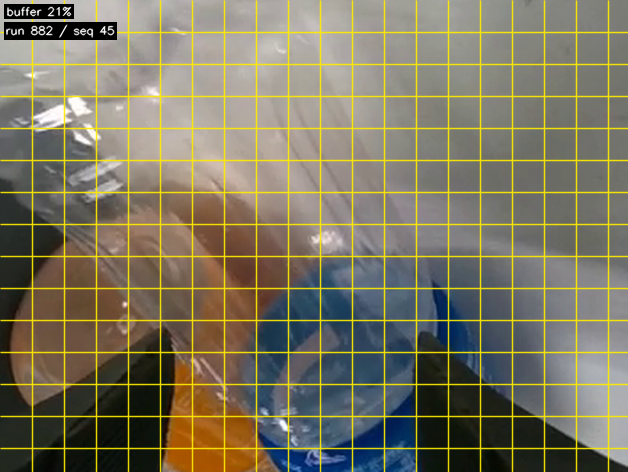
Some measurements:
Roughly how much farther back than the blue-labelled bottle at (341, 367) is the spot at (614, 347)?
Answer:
0.028 m
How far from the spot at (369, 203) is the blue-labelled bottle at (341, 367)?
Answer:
0.038 m
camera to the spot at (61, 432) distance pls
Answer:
0.090 m
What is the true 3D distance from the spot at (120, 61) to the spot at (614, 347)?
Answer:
0.136 m
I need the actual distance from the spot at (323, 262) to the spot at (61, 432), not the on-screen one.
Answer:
0.073 m
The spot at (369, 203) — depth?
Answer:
0.164 m
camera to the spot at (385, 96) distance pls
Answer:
0.157 m
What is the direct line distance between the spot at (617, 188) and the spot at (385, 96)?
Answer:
0.052 m
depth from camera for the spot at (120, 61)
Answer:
0.149 m
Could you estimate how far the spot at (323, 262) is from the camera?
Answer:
0.153 m
